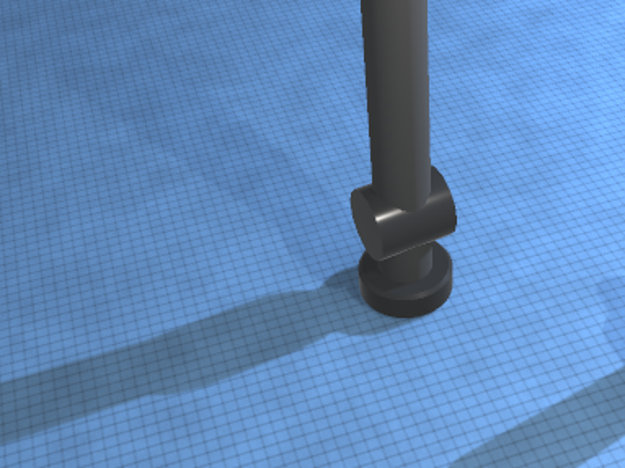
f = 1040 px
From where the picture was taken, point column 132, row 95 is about 146.3 cm away.
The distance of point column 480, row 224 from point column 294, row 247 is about 21.8 cm.
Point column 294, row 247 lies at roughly 120.2 cm from the camera.
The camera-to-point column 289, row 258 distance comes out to 118.9 cm.
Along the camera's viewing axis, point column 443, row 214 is 103.9 cm out.
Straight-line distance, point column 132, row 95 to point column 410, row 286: 57.2 cm.
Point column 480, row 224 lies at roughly 120.2 cm from the camera.
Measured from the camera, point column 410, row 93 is 93.3 cm away.
